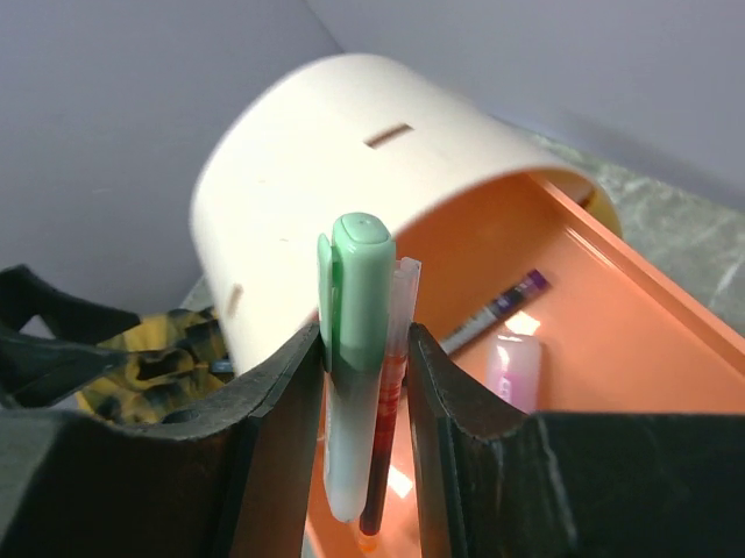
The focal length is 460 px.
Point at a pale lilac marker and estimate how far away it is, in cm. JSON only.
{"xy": [512, 372], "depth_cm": 19.7}
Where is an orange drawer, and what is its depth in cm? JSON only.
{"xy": [617, 337], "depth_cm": 19.3}
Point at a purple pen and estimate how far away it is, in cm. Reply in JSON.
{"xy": [503, 305], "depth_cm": 21.7}
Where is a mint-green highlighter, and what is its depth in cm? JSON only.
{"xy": [349, 267], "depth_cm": 11.3}
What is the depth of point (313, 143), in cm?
23.4
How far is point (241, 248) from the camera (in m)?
0.239
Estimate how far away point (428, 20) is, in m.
0.440
